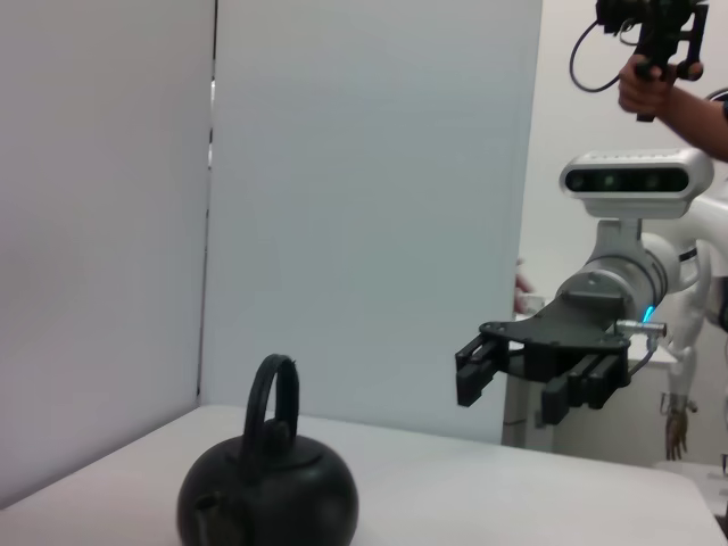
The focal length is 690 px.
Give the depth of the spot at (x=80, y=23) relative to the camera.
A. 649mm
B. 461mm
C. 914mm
A
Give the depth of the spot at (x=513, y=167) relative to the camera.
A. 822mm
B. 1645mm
A
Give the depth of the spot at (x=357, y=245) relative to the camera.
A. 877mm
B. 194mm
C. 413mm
A
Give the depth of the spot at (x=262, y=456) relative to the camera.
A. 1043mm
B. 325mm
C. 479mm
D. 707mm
C
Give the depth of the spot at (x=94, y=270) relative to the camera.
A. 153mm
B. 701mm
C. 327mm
B
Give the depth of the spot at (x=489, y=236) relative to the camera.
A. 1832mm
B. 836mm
B
